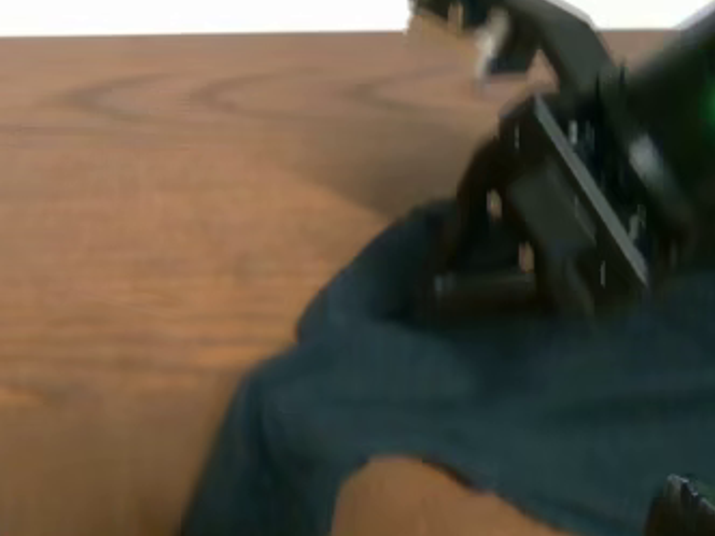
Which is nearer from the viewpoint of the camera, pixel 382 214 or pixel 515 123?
pixel 515 123

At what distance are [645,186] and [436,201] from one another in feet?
0.73

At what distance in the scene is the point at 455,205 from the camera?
26.2cm

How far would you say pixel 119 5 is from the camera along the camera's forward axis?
509mm

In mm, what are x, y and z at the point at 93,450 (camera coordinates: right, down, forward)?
(-107, 74, 278)

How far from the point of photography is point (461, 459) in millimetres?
299

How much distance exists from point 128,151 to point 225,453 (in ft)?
0.72

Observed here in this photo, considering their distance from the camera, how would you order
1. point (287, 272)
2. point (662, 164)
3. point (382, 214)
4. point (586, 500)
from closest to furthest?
point (662, 164) < point (586, 500) < point (287, 272) < point (382, 214)

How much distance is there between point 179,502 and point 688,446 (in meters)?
0.23

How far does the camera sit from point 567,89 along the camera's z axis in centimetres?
22.8

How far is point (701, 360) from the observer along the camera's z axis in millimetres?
359

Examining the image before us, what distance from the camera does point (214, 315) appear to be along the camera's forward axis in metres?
0.34

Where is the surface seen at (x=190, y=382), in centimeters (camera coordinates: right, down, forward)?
(-7.5, 5.1, 30.9)

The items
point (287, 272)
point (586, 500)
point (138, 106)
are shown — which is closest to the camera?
point (586, 500)

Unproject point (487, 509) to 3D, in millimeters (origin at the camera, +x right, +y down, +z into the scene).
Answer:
(52, 97, 285)

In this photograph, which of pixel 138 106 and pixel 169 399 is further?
pixel 138 106

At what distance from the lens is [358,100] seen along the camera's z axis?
1.639ft

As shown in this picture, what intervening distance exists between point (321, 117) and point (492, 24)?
0.25 m

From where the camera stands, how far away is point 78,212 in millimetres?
379

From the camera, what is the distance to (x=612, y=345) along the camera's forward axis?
1.176 feet

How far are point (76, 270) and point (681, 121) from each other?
280mm

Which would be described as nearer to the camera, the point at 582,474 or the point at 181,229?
the point at 582,474

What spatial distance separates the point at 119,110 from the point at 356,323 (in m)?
0.23
